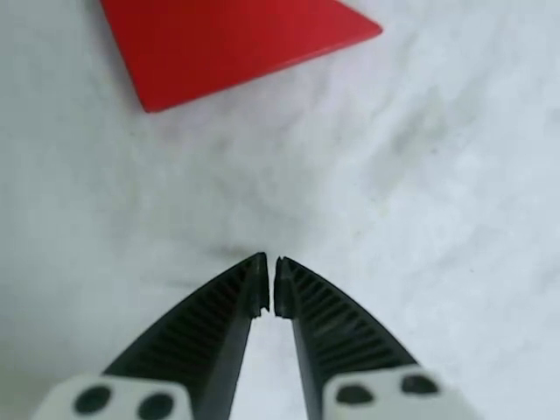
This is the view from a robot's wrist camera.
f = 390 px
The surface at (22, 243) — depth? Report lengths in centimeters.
12.1
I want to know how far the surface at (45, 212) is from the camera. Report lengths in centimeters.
11.9
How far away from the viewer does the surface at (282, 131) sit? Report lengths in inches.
4.6
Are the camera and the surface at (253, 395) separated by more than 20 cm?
no
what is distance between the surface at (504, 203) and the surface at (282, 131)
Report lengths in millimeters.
74
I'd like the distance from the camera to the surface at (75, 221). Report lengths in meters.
0.120
